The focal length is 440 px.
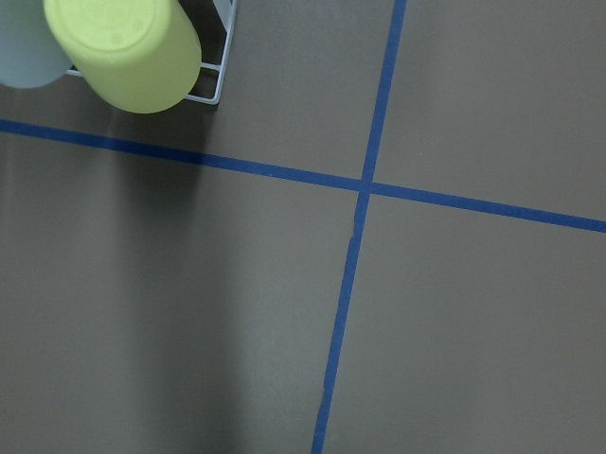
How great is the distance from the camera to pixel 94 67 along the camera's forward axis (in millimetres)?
212

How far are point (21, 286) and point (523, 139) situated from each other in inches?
17.64

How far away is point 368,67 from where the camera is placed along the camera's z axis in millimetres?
365

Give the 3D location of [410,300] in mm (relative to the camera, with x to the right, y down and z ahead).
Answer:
(94, 66, 389)

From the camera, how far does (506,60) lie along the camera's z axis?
37.0 centimetres

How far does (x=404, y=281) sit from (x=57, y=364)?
31.2cm

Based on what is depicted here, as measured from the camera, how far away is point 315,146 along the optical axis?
370 mm

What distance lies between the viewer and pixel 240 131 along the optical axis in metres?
0.366

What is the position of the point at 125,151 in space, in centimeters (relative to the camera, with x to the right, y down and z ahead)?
(-14.9, -6.1, 36.4)

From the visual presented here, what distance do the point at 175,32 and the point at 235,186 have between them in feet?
0.535

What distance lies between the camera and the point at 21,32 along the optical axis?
9.10 inches

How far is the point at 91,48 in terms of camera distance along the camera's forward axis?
20.3cm

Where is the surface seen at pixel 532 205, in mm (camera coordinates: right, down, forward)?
(201, -17, 384)

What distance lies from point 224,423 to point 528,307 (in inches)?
11.52

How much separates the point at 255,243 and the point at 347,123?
0.129m

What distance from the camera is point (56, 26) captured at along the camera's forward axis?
20.1 centimetres

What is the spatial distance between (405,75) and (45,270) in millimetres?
346

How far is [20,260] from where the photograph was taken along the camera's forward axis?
37.0 centimetres

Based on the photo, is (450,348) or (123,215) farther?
(450,348)

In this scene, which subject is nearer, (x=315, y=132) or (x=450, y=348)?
(x=315, y=132)
